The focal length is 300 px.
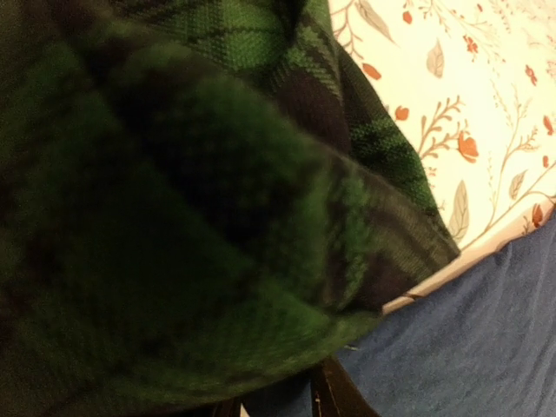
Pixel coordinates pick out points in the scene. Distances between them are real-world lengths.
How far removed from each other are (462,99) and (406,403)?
0.15 meters

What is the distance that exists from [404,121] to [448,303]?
0.283 feet

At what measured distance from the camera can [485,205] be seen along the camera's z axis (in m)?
0.12

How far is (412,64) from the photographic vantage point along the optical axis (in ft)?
0.41

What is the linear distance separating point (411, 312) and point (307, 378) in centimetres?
5.1

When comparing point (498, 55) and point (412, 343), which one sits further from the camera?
point (498, 55)

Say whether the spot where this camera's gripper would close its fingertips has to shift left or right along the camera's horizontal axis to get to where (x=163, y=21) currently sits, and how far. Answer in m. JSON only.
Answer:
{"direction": "left", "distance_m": 0.024}

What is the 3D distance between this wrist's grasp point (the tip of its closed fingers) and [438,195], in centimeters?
9.6

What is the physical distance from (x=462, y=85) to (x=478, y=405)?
18.2 cm

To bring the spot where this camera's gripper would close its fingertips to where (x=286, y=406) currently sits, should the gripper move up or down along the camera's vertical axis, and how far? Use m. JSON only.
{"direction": "down", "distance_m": 0.025}

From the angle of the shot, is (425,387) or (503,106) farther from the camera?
(503,106)

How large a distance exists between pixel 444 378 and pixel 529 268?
0.08m

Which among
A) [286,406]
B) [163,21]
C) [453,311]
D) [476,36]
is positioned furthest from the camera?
[476,36]

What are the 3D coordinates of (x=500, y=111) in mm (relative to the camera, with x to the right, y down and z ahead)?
(134, -55, 135)

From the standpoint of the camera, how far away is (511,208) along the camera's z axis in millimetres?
129

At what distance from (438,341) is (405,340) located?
0.02 meters

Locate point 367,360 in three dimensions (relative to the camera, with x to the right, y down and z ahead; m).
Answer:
(0.038, 0.064, 0.106)

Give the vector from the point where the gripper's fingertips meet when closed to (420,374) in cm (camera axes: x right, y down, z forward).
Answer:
(6.7, 2.7, 1.6)

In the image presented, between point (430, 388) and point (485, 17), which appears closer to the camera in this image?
point (430, 388)

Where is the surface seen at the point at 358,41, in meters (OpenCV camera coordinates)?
(0.039, -0.077, 0.121)

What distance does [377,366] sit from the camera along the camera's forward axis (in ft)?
0.35

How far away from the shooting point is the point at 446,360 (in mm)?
114

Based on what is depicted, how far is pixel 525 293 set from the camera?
4.98 inches

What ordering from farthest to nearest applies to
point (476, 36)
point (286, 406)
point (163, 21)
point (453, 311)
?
point (476, 36)
point (453, 311)
point (286, 406)
point (163, 21)

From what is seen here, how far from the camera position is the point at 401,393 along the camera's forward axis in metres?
0.11

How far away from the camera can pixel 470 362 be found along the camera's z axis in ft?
0.38

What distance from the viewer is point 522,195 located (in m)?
0.13
